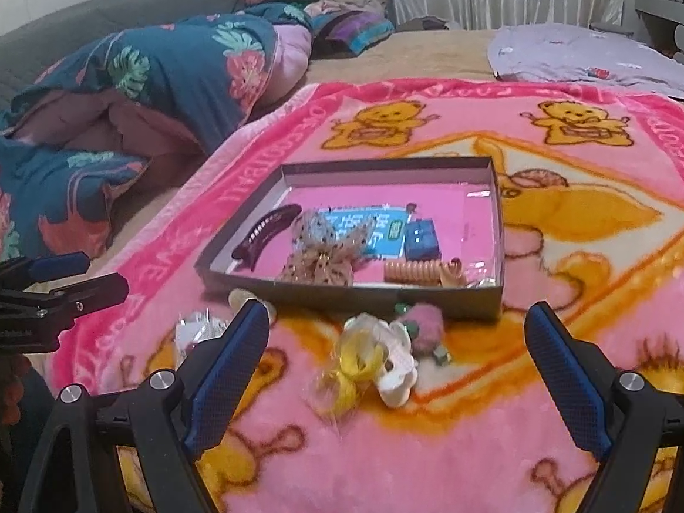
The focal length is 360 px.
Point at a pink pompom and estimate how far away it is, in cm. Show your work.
Pixel: (427, 316)
Edge pixels: (416, 304), (434, 349)
Span in pixels = √((434 − 416)² + (349 − 304)²) = 48 px
Actual span ≈ 3.8 cm
Depth = focal length × actual span ÷ span in pixels = 360 × 3.8 ÷ 48 = 28.5 cm
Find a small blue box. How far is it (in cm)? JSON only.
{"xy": [421, 246], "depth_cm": 33.7}
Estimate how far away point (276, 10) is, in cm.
106.0
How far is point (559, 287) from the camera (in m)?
0.304
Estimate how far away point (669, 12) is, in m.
1.640
